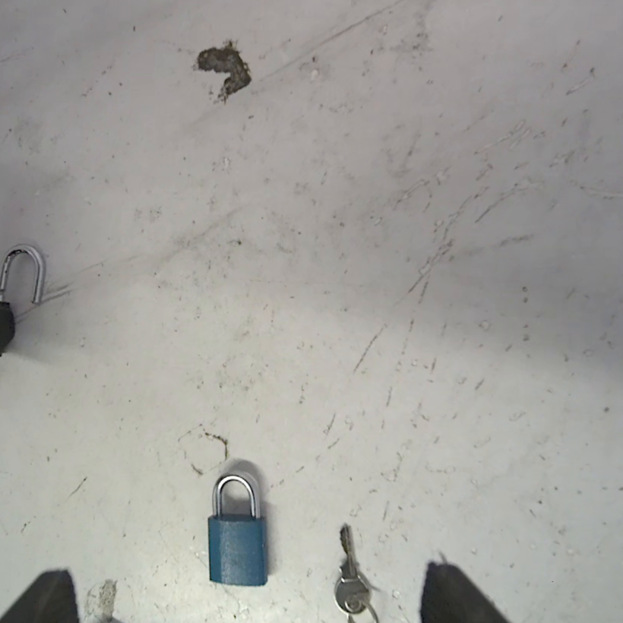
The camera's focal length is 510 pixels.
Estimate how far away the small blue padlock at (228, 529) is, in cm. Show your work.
Actual size ≈ 2.4 cm
Edge pixels: (208, 530), (265, 528)
Size in the image = √((265 − 208)² + (530 − 528)²) = 57 px
Depth = focal length × actual size ÷ size in the image = 510 × 2.4 ÷ 57 = 21.5 cm
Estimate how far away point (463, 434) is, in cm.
19.6
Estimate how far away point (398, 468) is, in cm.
20.3
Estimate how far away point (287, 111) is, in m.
0.233
